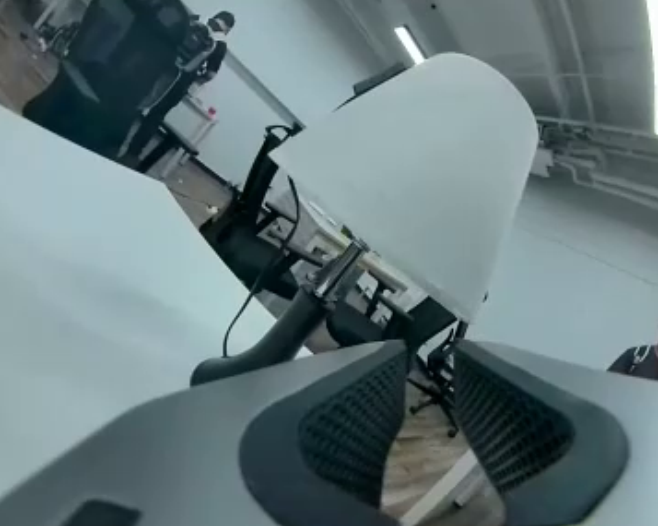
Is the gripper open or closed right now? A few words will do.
Partly open
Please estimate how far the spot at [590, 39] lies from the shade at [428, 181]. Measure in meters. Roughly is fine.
3.0 meters
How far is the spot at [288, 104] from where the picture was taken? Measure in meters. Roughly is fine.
3.5 meters
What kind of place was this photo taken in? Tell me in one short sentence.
It looks like an indoor workspace with desks, office chairs and pale walls.
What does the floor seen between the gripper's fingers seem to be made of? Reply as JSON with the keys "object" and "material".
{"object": "floor", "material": "wood or wood-look planks"}
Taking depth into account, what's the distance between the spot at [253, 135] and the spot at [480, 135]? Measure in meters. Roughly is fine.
4.0 meters
